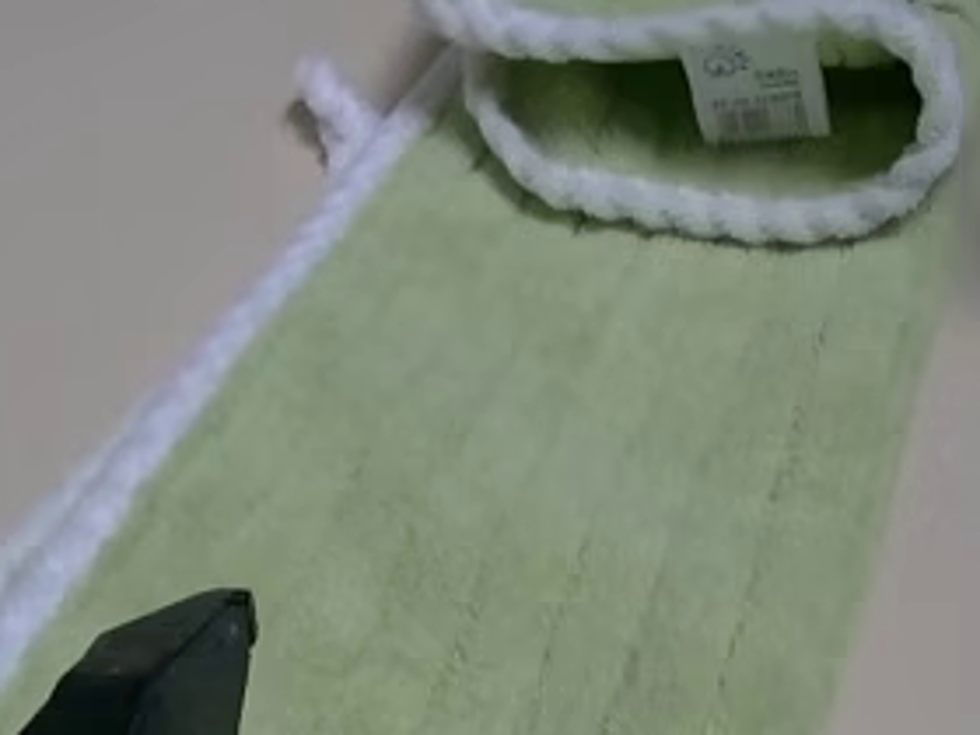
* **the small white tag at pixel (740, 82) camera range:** 28 centimeters
